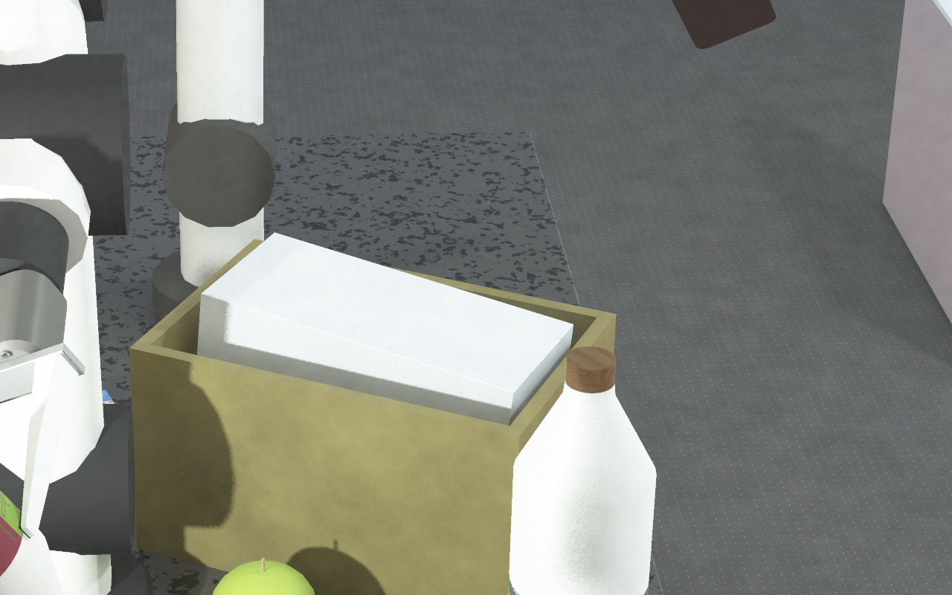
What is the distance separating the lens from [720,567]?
10.102 ft

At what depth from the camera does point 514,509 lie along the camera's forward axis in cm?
155.1

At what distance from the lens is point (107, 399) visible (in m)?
2.025

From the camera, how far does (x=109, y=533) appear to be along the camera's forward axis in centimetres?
170.0

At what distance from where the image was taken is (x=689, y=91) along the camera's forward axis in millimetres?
4451

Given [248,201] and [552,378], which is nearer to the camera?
[552,378]

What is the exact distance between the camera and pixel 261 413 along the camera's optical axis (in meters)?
1.784

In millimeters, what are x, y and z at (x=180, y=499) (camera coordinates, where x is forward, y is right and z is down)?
(1846, -217, 148)

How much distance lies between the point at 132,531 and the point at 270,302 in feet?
0.659

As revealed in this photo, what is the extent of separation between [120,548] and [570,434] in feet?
1.224

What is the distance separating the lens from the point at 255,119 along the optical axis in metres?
2.136

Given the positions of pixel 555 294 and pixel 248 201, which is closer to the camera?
pixel 248 201

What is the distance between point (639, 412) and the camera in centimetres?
341.7

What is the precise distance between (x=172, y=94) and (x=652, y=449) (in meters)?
1.404

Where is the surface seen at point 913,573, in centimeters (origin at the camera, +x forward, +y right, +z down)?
(308.1, 53.6, 33.7)

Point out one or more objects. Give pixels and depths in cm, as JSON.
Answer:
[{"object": "bottle", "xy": [583, 492], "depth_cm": 151.0}]

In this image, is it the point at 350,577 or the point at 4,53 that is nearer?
the point at 4,53

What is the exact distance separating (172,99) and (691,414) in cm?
133.8
